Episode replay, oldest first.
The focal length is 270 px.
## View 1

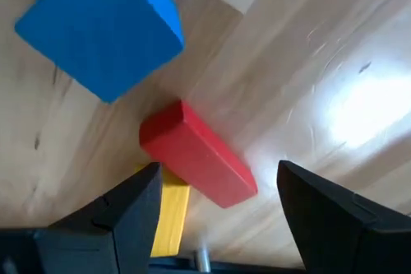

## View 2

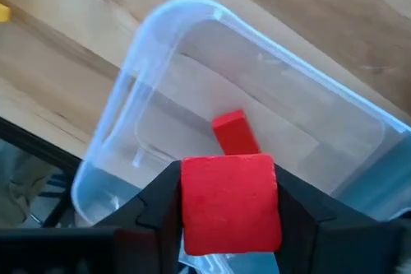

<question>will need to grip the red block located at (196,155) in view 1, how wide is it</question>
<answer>roughly 2.9 centimeters</answer>
